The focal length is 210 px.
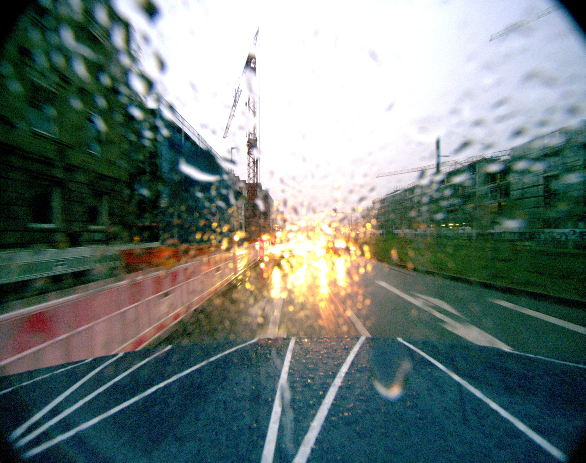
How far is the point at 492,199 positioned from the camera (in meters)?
48.4

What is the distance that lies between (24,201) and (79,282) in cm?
350

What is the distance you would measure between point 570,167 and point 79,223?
61.0m

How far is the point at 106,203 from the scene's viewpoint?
34.5ft

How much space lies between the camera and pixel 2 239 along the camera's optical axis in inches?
263

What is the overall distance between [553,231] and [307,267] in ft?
156

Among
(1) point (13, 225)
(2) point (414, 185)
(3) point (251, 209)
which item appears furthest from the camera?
(2) point (414, 185)

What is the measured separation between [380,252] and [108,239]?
16277 millimetres

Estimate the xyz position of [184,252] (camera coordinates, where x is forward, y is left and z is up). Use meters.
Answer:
(6.12, 3.27, -0.57)

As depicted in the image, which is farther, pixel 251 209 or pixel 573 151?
pixel 573 151

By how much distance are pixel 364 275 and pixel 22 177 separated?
12614 millimetres

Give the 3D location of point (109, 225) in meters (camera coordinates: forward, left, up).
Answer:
(10.58, 9.50, 0.45)

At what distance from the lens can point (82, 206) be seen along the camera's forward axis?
9203 mm

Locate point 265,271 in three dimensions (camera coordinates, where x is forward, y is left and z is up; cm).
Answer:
(1356, 187, -246)

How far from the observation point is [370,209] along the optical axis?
98.9 ft

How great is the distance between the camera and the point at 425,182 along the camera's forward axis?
239 feet

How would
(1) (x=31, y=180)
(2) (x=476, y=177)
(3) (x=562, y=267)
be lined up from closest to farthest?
(1) (x=31, y=180)
(3) (x=562, y=267)
(2) (x=476, y=177)

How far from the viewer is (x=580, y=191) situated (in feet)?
109

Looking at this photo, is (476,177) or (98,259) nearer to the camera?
(98,259)

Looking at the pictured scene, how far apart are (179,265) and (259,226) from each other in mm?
18625

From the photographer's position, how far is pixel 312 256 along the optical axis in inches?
552

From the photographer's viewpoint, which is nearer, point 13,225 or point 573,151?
point 13,225

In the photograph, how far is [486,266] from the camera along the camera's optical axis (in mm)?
9252
